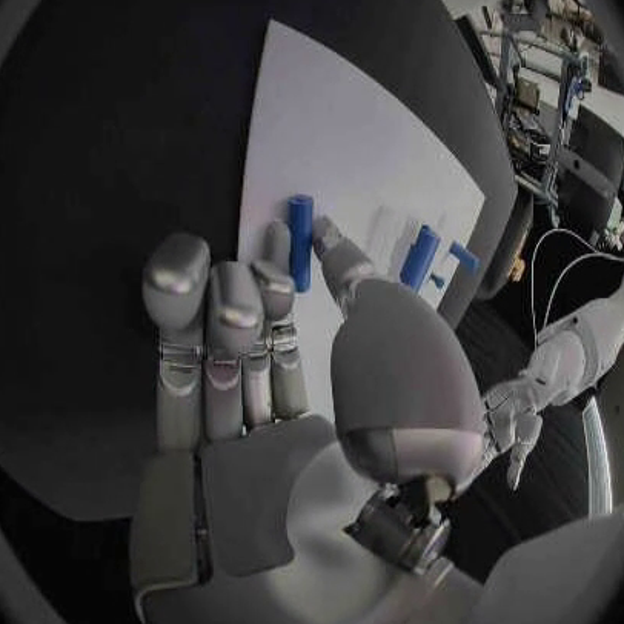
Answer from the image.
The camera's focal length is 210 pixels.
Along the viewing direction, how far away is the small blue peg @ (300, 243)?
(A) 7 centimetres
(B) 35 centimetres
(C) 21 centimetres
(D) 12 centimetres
D
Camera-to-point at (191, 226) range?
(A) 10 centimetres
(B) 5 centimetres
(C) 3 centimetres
A
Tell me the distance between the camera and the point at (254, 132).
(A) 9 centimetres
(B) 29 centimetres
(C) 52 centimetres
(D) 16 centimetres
A
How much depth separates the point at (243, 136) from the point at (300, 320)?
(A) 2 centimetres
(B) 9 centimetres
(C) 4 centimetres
B
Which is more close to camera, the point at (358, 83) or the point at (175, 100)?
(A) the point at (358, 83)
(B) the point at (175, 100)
B
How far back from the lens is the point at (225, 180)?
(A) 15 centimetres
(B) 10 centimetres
B
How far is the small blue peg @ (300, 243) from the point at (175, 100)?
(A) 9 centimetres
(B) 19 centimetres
A
